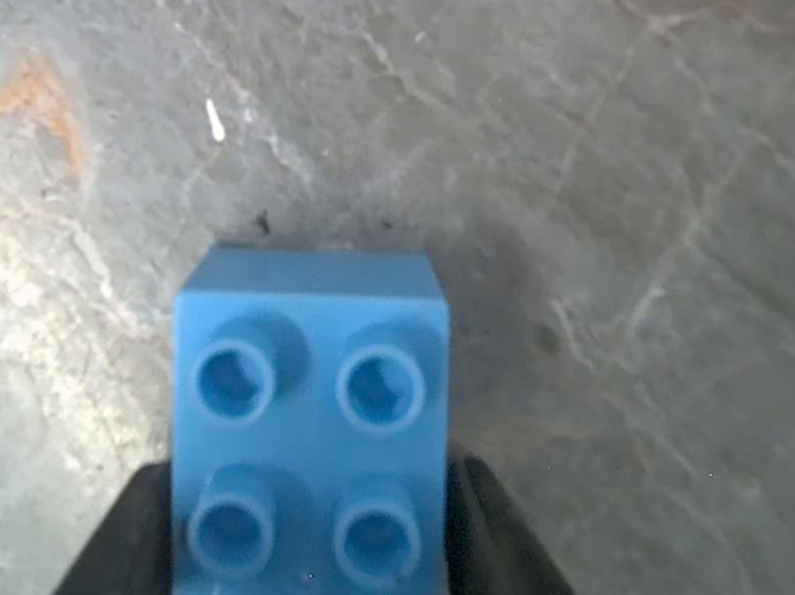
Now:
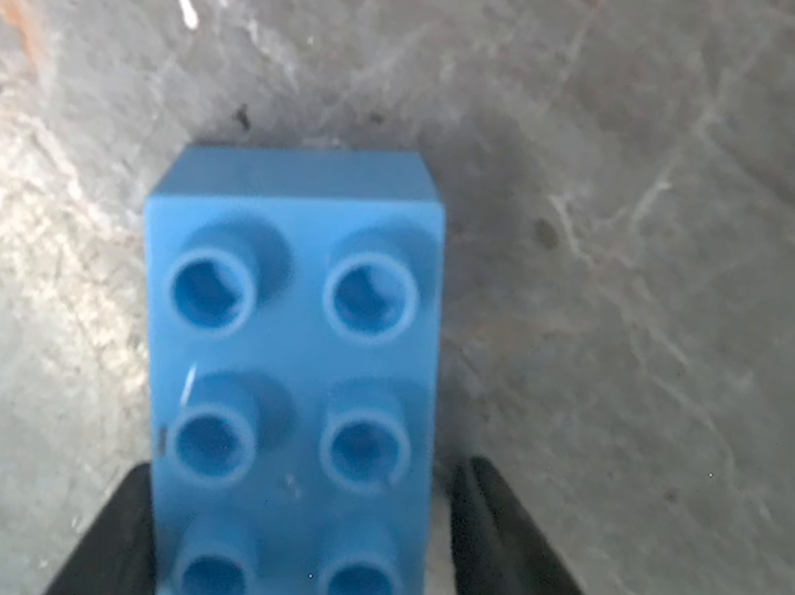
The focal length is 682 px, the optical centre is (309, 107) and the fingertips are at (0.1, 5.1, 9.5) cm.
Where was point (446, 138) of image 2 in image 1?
[450, 244]
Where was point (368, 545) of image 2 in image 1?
out of view
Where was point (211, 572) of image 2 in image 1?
out of view
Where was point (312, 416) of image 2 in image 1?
[326, 509]
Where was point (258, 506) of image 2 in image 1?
out of view
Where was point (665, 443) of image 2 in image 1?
[677, 557]
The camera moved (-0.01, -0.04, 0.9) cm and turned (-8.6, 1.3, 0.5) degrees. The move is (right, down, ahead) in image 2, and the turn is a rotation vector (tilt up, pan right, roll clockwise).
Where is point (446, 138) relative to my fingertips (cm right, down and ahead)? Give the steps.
Same point in image 1: (450, 244)
Lens distortion: small
Corrected for the turn = (450, 244) rotated by (8.6, -1.3, -0.5) degrees = (432, 138)
Parallax in x = 432 - 446 = -14 px
Pixels from centre = 432 - 309 = 123 px
Depth = (focal length * move right - pixels from centre * move ahead) / parallax = (682 * (-0.01) - 123 * 0.9) / (-14) = (-6.82 - 110.7) / (-14) = -117.52 / (-14) = 8.4 cm
Right of the camera = (x - centre x) * depth / focal length = (446 - 309) * 8.4 / 682 = 1.7 cm
Down from the camera = (y - centre y) * depth / focal length = (138 - 107) * 8.4 / 682 = 0.4 cm
Offset = (right, down, depth) - fingertips = (1.7, 0.4, 8.4) - (0.1, 5.1, 9.5) = (1.6, -4.7, -1.1) cm
Between the fingers? no
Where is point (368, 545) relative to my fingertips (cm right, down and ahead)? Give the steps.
Same point in image 1: out of view, so can't triangulate
Depth ~ 7.6 cm
Right of the camera ~ 0.7 cm
Down from the camera ~ 4.5 cm
Offset = (right, down, depth) - fingertips = (0.7, 4.5, 7.6) - (0.1, 5.1, 9.5) = (0.6, -0.6, -1.9) cm
Between the fingers? maybe
